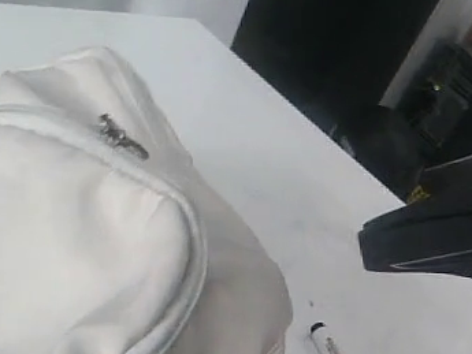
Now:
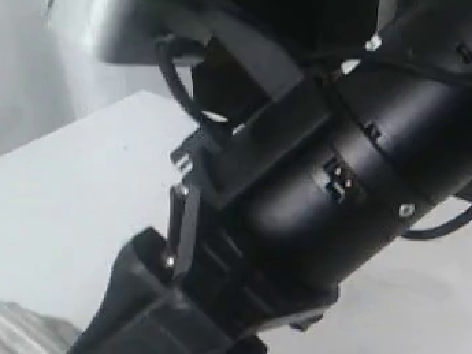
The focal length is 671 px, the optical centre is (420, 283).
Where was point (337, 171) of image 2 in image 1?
moved
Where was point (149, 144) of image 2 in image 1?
[182, 58]
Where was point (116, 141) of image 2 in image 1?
[157, 44]
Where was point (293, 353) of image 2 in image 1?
hidden
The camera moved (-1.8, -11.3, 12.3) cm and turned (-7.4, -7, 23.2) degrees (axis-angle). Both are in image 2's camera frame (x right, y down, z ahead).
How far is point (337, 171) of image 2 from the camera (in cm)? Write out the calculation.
In image 1: it moved, so can't triangulate
Depth ≈ 19.7 cm
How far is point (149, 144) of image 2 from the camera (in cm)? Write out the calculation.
In image 1: (182, 58)
Lens distortion: small
Corrected for the turn = (182, 58) rotated by (7.4, 7, -23.2) degrees = (176, 70)
Parallax in y = 70 - 144 = -74 px
Pixels from centre = 70 - 283 = -213 px
Depth = (focal length · move down - pixels from centre · move ahead) / parallax = (671 · (-11.3) - (-213) · 12.3) / (-74) = (-7582.3 - (-2619.9)) / (-74) = -4962.4 / (-74) = 67.1 cm
